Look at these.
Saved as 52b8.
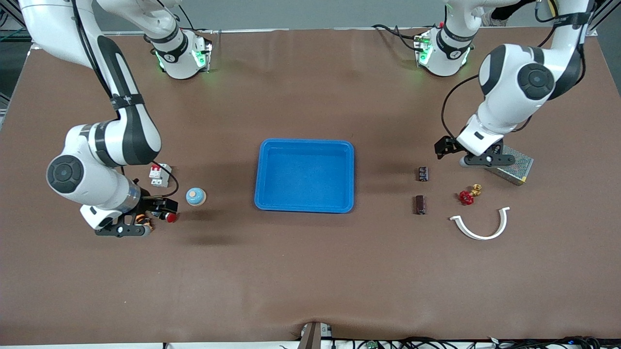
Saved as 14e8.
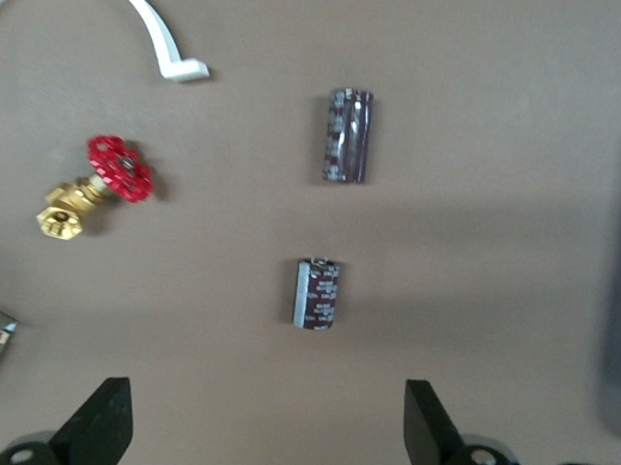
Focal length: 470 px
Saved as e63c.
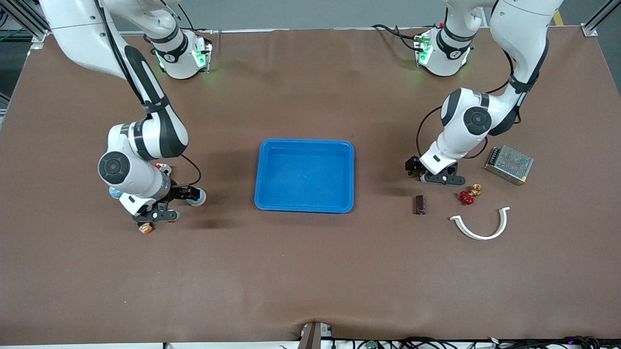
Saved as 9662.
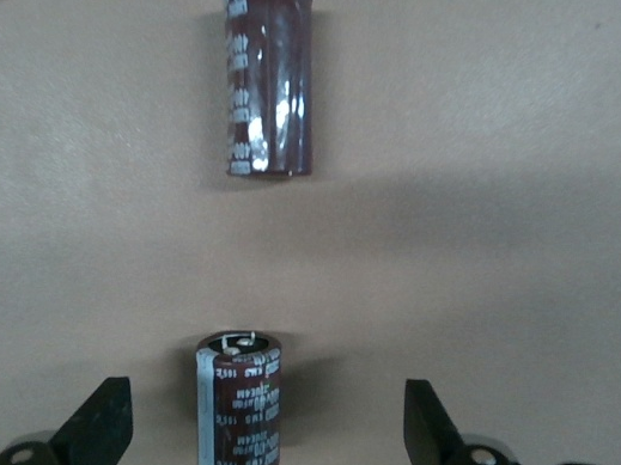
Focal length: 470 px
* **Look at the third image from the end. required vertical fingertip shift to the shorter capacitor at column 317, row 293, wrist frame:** 0.4 cm up.
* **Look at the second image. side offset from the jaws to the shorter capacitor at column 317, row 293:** 2.4 cm to the right.
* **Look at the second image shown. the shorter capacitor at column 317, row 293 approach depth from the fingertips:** 15.9 cm.
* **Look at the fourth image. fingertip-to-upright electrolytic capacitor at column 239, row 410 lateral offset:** 0.9 cm to the left.
